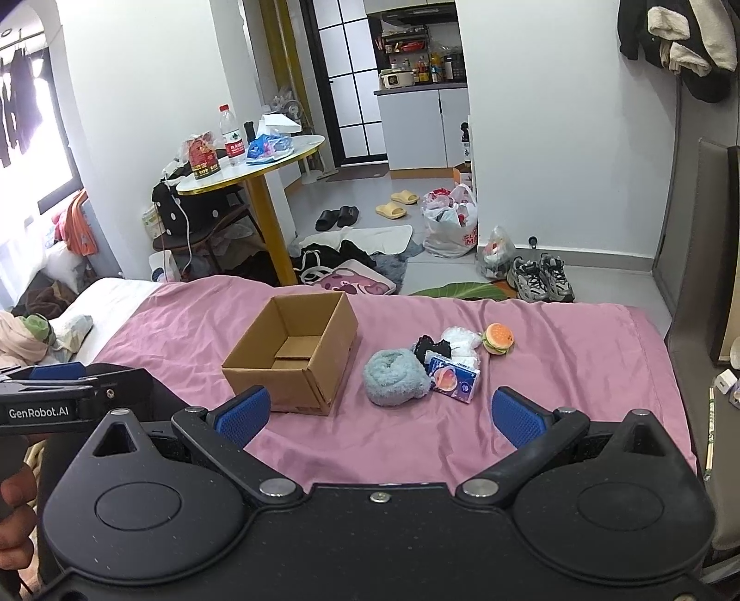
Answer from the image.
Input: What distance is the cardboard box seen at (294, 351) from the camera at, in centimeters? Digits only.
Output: 63.1
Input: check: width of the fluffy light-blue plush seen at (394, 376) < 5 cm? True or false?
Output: false
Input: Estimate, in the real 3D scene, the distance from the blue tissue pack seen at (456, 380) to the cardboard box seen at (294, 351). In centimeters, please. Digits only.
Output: 31.0
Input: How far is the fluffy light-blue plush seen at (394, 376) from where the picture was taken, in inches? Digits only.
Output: 18.5
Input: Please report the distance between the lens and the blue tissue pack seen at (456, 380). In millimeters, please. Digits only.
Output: 481
